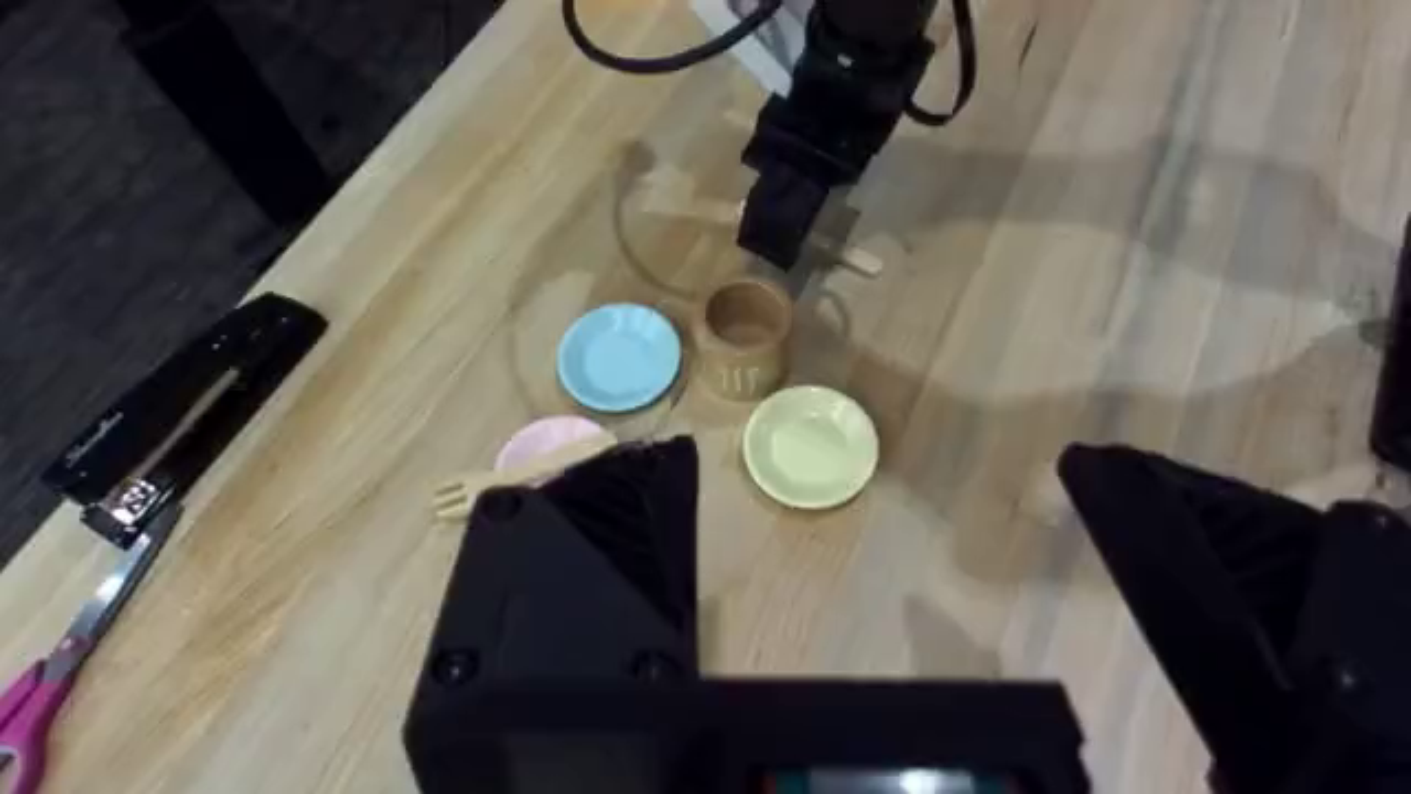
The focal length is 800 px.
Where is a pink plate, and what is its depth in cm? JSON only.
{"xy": [556, 431], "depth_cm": 49.4}
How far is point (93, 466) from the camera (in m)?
0.449
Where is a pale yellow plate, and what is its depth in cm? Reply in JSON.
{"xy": [810, 433], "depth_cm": 48.9}
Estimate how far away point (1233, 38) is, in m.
0.621
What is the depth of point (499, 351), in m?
0.534
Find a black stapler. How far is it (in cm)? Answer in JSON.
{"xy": [148, 444], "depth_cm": 47.1}
